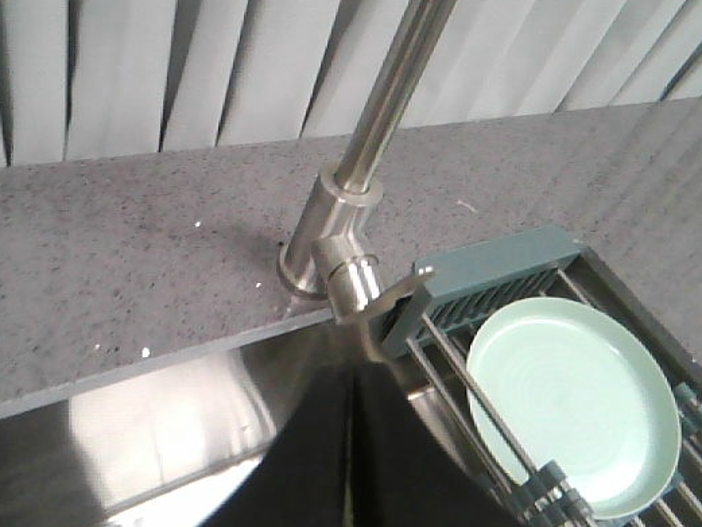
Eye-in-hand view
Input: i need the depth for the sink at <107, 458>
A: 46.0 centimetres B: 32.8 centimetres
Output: A
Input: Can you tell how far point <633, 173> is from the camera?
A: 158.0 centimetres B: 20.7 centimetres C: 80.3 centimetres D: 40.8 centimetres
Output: C
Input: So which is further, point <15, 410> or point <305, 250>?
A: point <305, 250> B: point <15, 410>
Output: A
